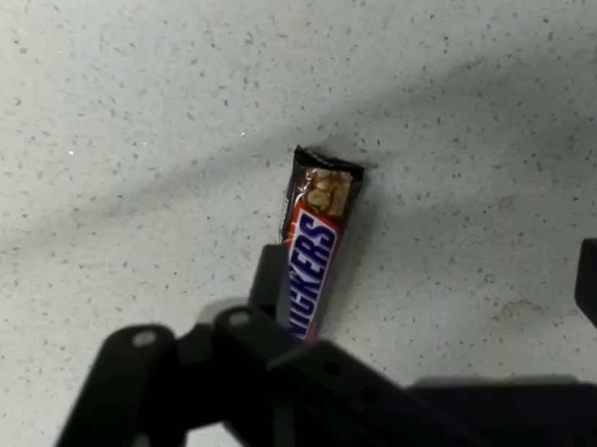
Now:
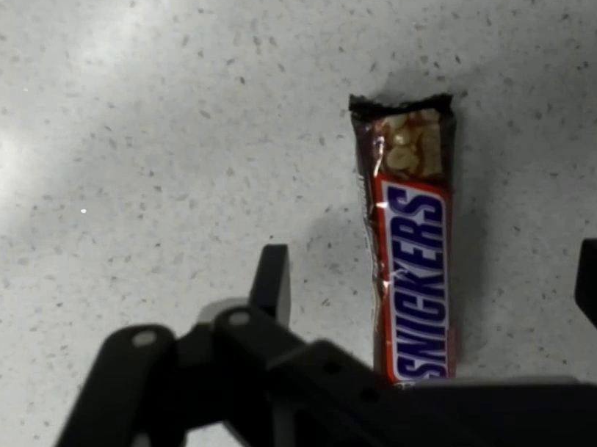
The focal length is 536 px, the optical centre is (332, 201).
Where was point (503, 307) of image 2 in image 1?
[355, 318]
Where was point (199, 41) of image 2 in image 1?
[204, 65]
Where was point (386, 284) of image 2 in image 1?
hidden
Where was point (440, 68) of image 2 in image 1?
[365, 144]
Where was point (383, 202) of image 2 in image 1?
[296, 222]
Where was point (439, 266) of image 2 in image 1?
[319, 277]
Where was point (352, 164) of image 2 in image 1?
[283, 187]
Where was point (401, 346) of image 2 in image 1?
hidden
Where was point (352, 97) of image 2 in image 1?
[299, 147]
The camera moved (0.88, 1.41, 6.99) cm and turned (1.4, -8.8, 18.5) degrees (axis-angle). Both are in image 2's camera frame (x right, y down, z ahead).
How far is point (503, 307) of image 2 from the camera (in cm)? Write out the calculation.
Same point in image 1: (355, 318)
Lens distortion: small
Without the rotation = (355, 318) rotated by (-1.4, 8.8, -18.5) degrees = (477, 307)
Disparity in x = 477 - 503 = -26 px
Pixels from centre = 477 - 332 = 145 px
Depth = (focal length · move right - pixels from centre · move ahead) / disparity = (536 · 0.88 - 145 · 6.99) / (-26) = (471.68 - 1013.55) / (-26) = -541.87 / (-26) = 20.8 cm
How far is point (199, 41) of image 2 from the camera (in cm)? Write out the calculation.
Same point in image 1: (204, 65)
Lens distortion: small
Without the rotation = (204, 65) rotated by (-1.4, 8.8, -18.5) degrees = (255, 115)
Disparity in y = 115 - 41 = 74 px
Pixels from centre = 115 - 201 = -86 px
Depth = (focal length · move down - pixels from centre · move ahead) / disparity = (536 · 1.41 - (-86) · 6.99) / 74 = (755.76 - (-601.14)) / 74 = 1356.9 / 74 = 18.3 cm
